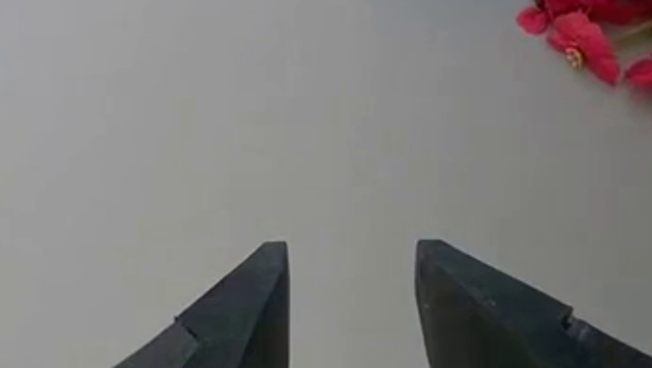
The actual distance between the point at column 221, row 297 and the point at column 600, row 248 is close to 209 mm.
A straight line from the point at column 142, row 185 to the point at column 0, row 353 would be 99 mm long.
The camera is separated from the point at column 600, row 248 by 249 mm.
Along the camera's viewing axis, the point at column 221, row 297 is 80 mm out.
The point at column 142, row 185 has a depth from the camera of 301 mm.
